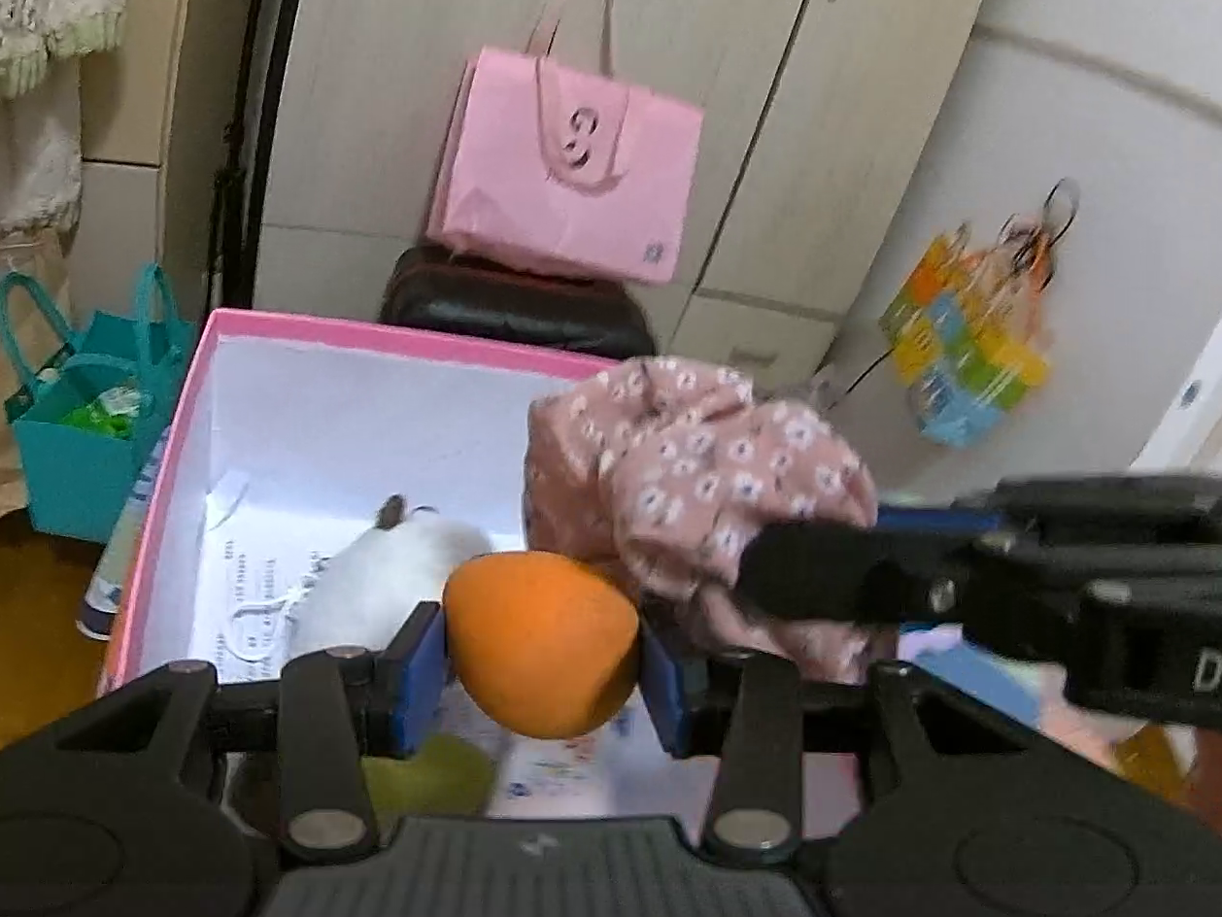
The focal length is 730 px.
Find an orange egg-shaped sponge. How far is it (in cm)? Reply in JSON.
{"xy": [539, 632], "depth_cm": 13.4}
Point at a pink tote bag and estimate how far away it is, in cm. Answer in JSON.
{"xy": [566, 172], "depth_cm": 87.9}
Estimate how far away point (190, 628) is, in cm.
26.3
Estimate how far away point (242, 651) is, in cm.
27.1
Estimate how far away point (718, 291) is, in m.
1.19
